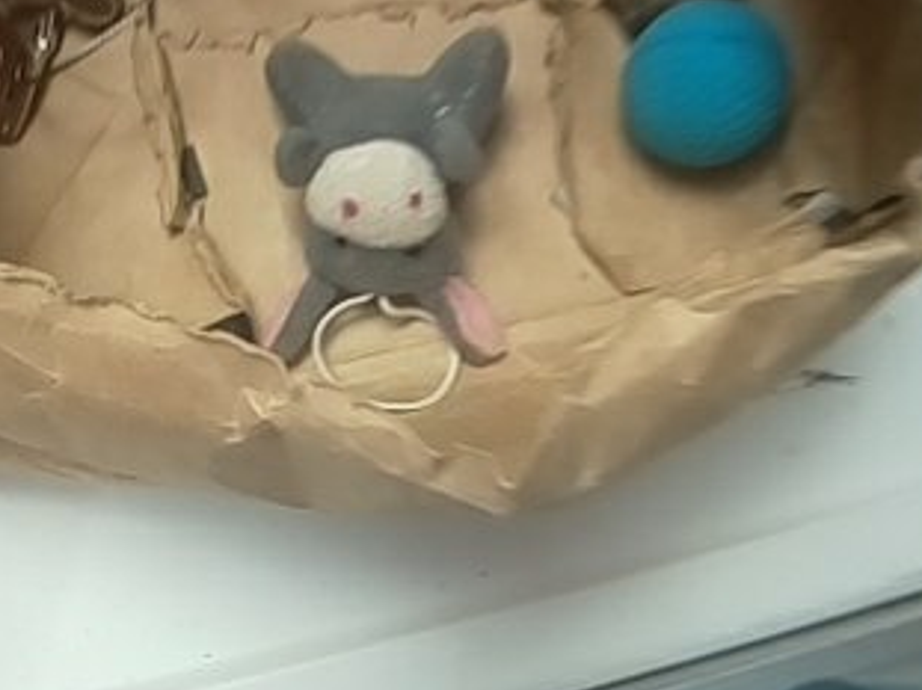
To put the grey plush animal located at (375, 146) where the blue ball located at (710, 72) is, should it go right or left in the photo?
right
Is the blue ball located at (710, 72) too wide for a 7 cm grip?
nope
